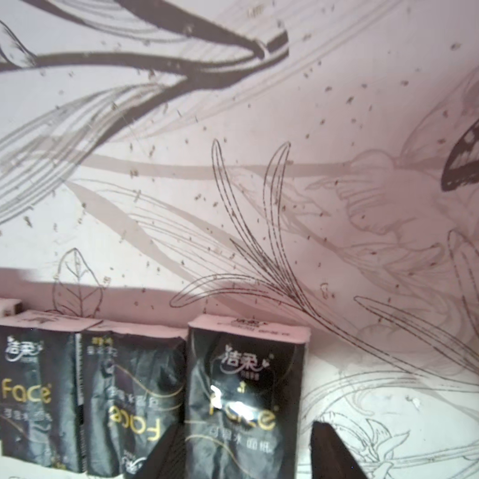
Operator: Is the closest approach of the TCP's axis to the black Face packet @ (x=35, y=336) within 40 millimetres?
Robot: no
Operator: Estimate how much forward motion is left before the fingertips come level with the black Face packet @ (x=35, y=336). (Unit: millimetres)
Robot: 45
